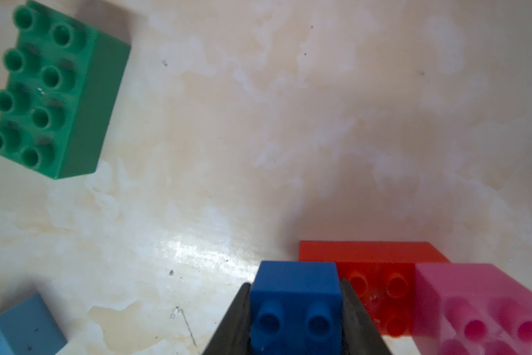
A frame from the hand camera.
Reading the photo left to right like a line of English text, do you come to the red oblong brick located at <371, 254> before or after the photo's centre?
after
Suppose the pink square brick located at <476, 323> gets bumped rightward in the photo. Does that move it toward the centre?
no
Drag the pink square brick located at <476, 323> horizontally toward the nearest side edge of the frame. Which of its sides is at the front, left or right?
right
